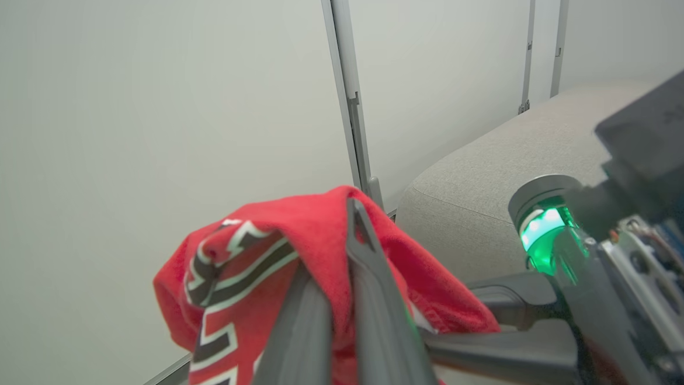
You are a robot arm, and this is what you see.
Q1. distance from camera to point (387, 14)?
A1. 28.9 inches

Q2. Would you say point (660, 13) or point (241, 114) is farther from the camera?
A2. Point (660, 13)

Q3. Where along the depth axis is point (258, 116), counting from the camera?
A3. 23.8 inches

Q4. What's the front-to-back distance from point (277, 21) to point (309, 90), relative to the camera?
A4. 3.5 inches

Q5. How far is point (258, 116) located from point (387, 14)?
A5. 17.6 inches

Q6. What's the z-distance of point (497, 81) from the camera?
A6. 46.5 inches

